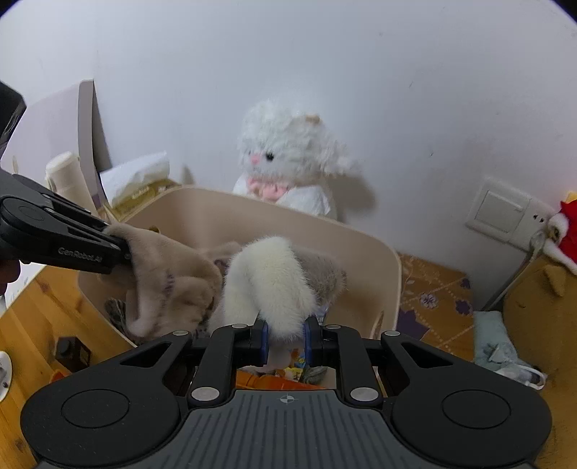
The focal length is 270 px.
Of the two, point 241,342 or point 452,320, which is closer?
point 241,342

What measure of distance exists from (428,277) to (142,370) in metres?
0.435

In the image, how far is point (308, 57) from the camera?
30.5 cm

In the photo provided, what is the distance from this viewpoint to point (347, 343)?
0.276 ft

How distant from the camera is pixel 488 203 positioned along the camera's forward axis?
298mm

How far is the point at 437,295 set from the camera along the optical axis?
0.368 metres

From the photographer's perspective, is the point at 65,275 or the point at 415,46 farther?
the point at 65,275

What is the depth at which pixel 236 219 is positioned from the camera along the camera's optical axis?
319 millimetres

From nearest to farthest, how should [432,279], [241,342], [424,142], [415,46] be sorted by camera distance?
[241,342] → [415,46] → [424,142] → [432,279]

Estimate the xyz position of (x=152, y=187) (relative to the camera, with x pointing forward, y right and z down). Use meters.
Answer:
(0.417, -0.228, -0.105)

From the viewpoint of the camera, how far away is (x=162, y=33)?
356 millimetres

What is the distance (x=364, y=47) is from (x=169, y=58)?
366mm

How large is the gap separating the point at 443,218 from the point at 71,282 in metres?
0.588

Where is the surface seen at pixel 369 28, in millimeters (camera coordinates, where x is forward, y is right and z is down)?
(242, 109, -279)

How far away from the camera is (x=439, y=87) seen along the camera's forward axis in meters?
0.249

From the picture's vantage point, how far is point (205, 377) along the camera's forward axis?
63 millimetres

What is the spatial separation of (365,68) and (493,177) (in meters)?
0.227
